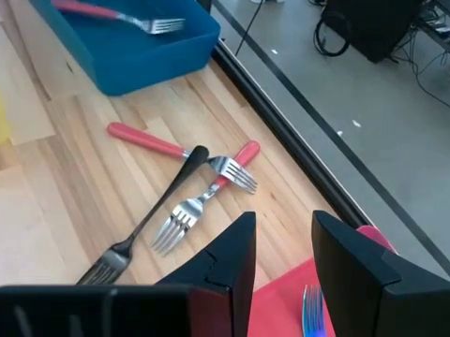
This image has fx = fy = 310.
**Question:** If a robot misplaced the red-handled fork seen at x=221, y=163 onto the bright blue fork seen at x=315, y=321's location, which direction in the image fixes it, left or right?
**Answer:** left

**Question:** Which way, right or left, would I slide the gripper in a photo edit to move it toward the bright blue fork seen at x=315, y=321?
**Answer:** right

